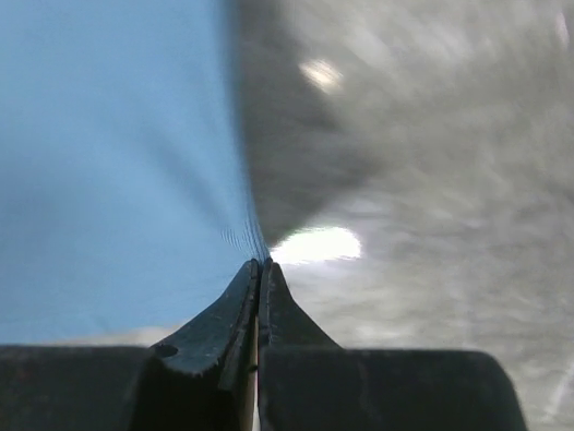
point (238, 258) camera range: 0.280 m
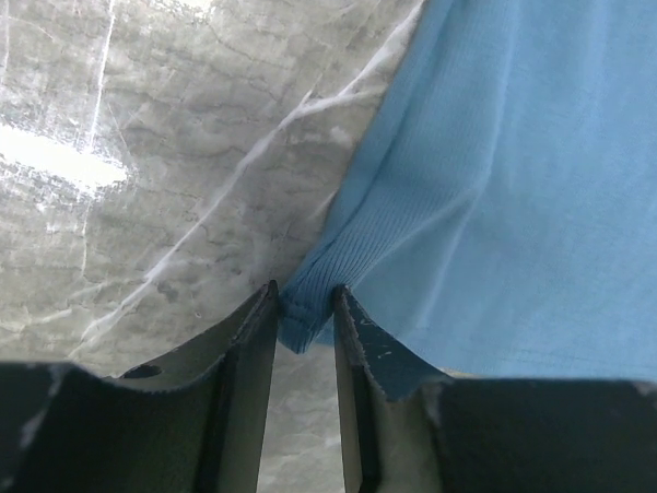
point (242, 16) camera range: 0.122 m
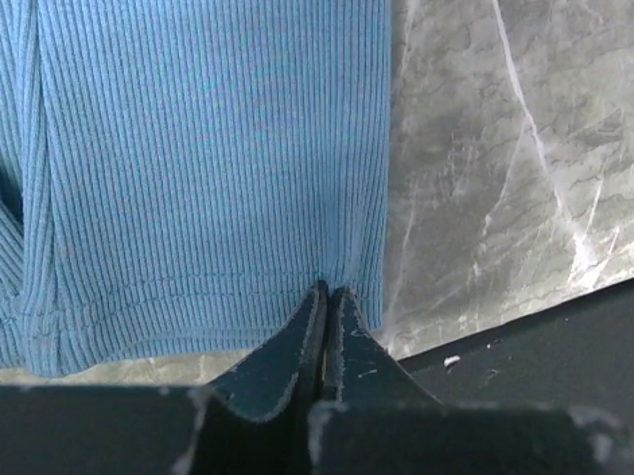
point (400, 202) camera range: 0.150 m
